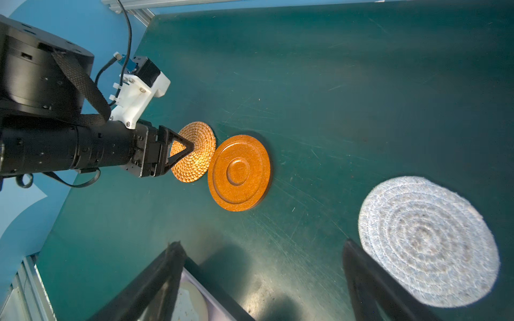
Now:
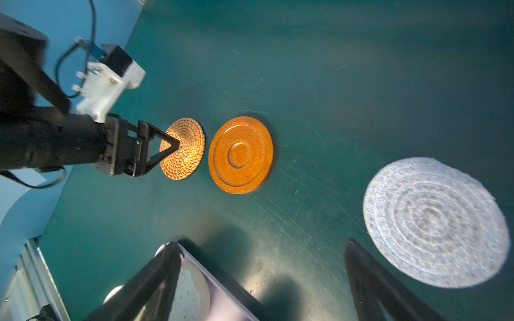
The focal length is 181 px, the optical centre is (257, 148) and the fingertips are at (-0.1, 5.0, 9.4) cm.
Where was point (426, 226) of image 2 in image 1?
[419, 244]
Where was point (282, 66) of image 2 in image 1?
[278, 87]
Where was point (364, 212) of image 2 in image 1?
[359, 230]
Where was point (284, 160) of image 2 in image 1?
[281, 177]
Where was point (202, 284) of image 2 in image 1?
[200, 304]
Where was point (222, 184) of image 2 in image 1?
[221, 201]
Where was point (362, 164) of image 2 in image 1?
[356, 181]
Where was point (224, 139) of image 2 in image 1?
[223, 156]
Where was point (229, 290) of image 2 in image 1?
[227, 310]
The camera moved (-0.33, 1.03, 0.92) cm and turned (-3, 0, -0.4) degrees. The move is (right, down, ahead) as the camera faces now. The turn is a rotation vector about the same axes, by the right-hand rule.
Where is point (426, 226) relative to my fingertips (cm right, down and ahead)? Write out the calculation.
In image 1: (419, 244)
Lens distortion: small
Corrected for the turn = (419, 244) rotated by (3, 0, 0.4) degrees = (414, 233)
Parallax in x = 414 - 426 = -12 px
Pixels from centre = 414 - 257 = 157 px
Depth = (focal length * move right - pixels from centre * move ahead) / parallax = (181 * (-0.33) - 157 * 0.92) / (-12) = (-59.73 - 144.44) / (-12) = -204.17 / (-12) = 17.0 cm
Right of the camera ≈ 15.9 cm
Down from the camera ≈ 6.9 cm
From the fingertips = (right, down, depth) - fingertips = (15.9, 6.9, 17.0) - (-0.1, 5.0, 9.4) = (16.0, 1.9, 7.6) cm
Would closing now pinch that exact spot? no
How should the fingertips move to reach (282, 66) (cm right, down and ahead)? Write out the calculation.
In image 1: (278, 87)
Lens distortion: small, but non-square pixels can throw off triangulation
Estimated depth ≈ 27.8 cm
Right of the camera ≈ 3.7 cm
Down from the camera ≈ -11.9 cm
From the fingertips = (right, down, depth) - fingertips = (3.7, -11.9, 27.8) - (-0.1, 5.0, 9.4) = (3.8, -16.9, 18.4) cm
Would closing now pinch that exact spot? no
